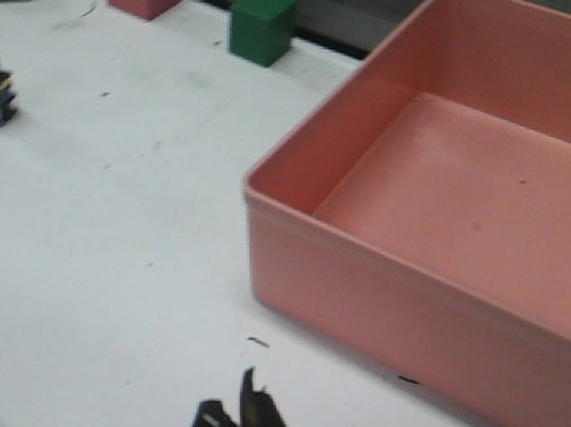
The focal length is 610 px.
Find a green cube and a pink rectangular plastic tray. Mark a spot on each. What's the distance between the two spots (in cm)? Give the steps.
Green cube: pixel (261, 20), depth ≈ 57.5 cm
Pink rectangular plastic tray: pixel (436, 219), depth ≈ 47.0 cm
Difference across the image ≈ 23.5 cm
Depth difference = 57.5 − 47.0 = 10.5 cm
Distance = √(difference across the image² + depth difference²) = √(23.5² + 10.5²) = 25.7 cm
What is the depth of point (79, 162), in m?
0.513
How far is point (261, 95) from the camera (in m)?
0.580
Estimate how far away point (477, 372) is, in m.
0.334
